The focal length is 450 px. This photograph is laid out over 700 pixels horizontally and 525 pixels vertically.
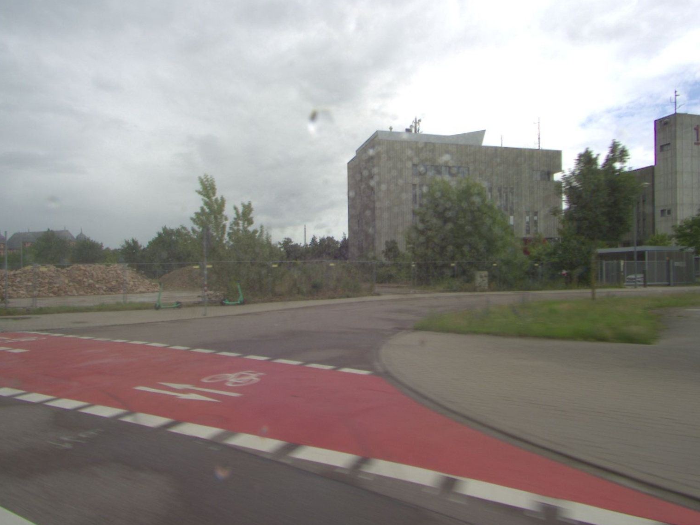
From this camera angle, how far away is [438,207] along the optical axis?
3677 cm

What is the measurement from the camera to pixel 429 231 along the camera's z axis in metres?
34.3

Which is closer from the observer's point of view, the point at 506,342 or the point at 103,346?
the point at 103,346

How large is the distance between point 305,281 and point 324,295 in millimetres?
2110

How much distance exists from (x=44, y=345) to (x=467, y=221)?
99.9 ft

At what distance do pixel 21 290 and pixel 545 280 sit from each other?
36.5m

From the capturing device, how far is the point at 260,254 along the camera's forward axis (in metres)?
25.9

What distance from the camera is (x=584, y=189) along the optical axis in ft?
59.1

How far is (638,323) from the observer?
1120cm

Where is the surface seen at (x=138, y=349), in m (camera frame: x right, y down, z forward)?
(-4.19, 1.64, 8.76)

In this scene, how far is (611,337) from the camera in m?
9.84

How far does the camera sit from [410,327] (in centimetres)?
1283

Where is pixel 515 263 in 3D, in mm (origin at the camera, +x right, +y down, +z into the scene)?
(11644, 77, 32559)

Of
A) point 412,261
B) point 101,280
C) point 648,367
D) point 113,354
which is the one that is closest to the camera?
point 648,367

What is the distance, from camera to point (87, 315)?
1648cm

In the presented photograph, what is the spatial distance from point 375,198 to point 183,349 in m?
72.4

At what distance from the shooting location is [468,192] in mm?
35136

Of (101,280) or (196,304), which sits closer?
(196,304)

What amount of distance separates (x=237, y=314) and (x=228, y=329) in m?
5.33

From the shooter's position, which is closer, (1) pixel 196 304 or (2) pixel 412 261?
(1) pixel 196 304

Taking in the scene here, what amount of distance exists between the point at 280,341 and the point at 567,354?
5.65 meters

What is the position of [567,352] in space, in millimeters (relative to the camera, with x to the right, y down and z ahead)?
(4013, 1596, 8545)

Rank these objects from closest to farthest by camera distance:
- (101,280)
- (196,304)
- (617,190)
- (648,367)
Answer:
(648,367)
(617,190)
(196,304)
(101,280)
